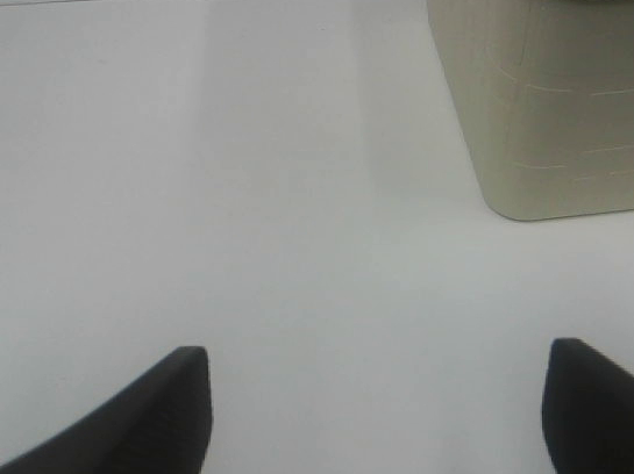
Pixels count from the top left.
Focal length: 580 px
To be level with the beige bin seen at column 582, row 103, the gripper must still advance 24.4 centimetres.
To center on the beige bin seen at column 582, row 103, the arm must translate right.
